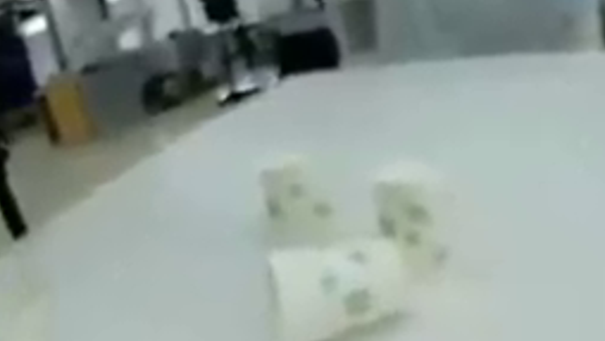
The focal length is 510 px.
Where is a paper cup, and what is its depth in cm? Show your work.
Pixel: (334, 289)
Opposite edges: (333, 246), (344, 333)
Apparent size = sqrt((344 - 333)**2 + (333 - 246)**2) = 88 px
Actual size ~ 5.5 cm
Distance from the camera = focal length * actual size / apparent size = 510 * 5.5 / 88 = 31.9 cm
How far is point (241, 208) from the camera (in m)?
0.569
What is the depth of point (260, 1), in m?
5.333
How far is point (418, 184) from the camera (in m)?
0.329
